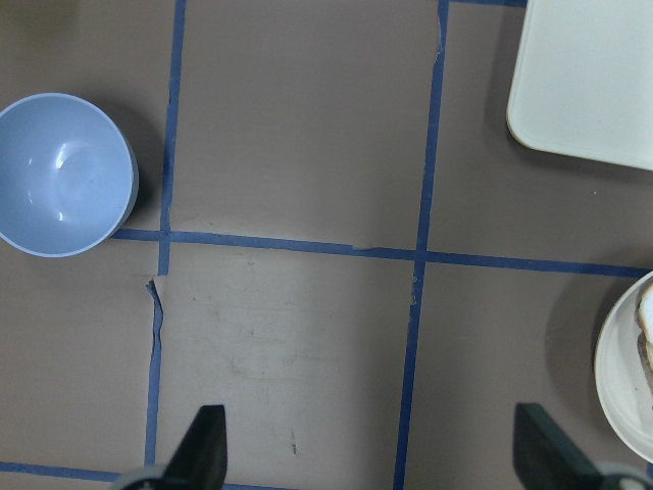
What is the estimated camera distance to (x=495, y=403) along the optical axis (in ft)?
1.469

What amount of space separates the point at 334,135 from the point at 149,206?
7.25 inches

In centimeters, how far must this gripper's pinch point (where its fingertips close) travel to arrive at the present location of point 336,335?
28.7

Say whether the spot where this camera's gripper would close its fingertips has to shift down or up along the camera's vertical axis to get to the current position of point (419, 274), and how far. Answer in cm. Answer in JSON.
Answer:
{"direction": "up", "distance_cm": 3.2}

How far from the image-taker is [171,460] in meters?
0.116

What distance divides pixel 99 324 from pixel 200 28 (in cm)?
29.1

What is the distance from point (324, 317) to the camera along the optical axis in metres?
0.445

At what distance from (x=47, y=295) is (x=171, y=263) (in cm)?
12.3

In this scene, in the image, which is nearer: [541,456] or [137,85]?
[541,456]

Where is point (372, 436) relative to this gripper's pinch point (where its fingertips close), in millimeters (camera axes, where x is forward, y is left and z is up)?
(291, -29, -123)

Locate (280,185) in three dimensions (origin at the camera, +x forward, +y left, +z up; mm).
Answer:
(439, 46, 57)

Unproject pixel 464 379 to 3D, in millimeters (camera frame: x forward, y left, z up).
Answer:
(447, -128, -125)

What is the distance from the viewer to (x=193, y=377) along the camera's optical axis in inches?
17.71

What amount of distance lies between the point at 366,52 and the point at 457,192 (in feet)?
0.500

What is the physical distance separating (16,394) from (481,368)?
0.444 metres

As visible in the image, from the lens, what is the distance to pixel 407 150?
43.6cm

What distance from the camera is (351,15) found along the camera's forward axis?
16.92 inches

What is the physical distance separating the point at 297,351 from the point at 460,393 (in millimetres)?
159

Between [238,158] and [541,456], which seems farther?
[238,158]

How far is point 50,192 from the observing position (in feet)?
1.419

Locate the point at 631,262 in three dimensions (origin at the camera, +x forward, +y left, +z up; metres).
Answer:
(0.439, -0.280, -0.015)

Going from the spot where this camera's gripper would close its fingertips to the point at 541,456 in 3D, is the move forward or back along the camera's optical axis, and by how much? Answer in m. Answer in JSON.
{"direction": "back", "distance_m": 0.034}

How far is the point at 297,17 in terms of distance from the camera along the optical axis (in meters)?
0.431

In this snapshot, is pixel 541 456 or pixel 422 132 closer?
pixel 541 456

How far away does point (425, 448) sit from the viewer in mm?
451
